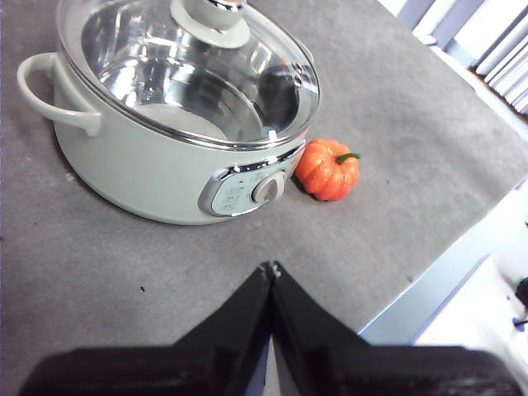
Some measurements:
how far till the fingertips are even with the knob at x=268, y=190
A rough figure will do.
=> 21 centimeters.
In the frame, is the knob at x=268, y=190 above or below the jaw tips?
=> Above.
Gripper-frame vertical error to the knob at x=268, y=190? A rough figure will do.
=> Down by 4 centimeters.
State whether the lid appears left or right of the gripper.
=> Left.
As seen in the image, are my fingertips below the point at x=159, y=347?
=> No.
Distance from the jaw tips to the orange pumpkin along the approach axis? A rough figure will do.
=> 33 centimeters.
